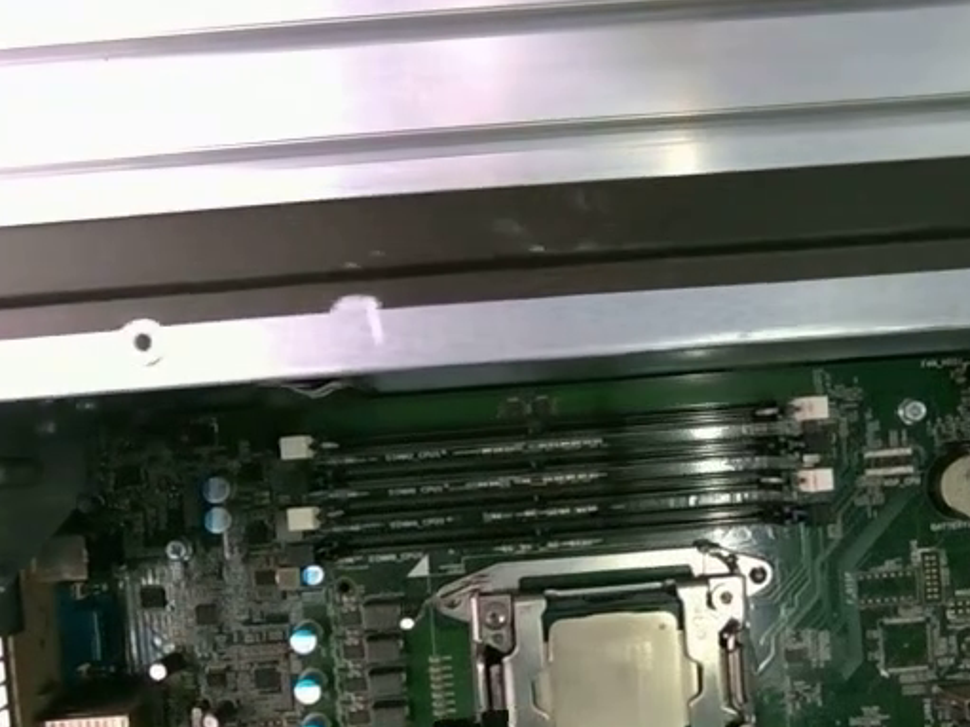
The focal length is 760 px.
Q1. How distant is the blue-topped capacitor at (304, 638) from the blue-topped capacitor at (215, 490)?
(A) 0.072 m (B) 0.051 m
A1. (B) 0.051 m

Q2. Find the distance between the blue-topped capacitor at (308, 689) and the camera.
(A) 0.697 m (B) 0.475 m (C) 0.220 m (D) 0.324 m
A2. (C) 0.220 m

